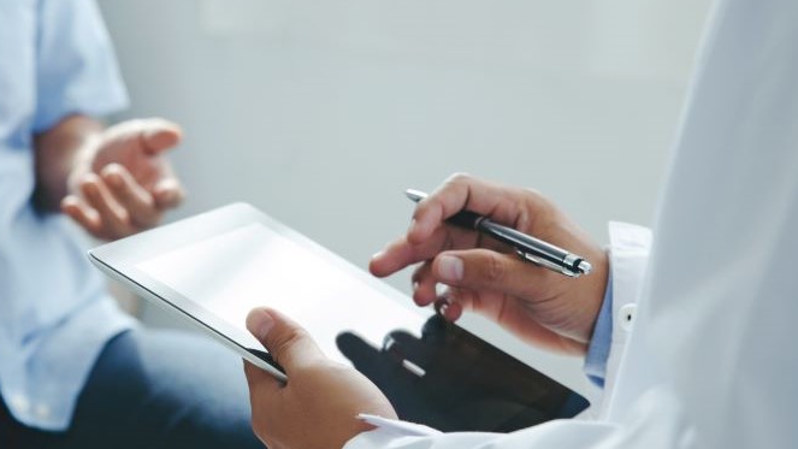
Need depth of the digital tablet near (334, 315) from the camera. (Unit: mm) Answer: 719 mm or so.
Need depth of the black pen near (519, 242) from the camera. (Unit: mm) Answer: 697 mm or so.
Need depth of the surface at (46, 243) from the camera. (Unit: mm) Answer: 976 mm or so.
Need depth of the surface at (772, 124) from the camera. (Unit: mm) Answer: 481 mm or so.
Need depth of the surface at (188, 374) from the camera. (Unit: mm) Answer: 866 mm or so.
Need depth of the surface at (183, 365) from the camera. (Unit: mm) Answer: 876 mm or so.
